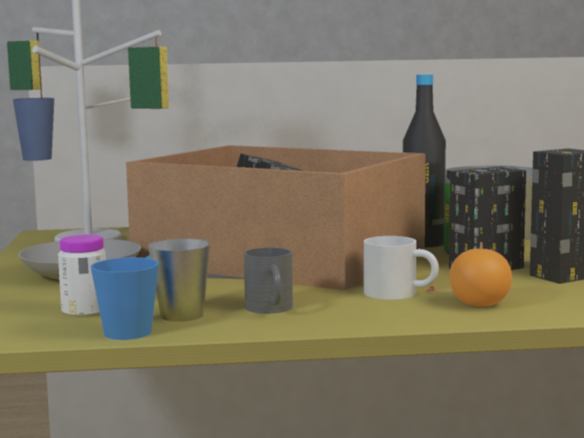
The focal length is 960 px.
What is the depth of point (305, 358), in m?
1.178
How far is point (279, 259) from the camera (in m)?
1.276
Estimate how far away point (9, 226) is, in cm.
389.0
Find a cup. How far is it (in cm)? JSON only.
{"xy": [181, 277], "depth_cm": 123.7}
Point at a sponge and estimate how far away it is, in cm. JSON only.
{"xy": [23, 65], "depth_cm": 178.0}
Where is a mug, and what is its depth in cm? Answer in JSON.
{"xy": [394, 267], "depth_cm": 134.1}
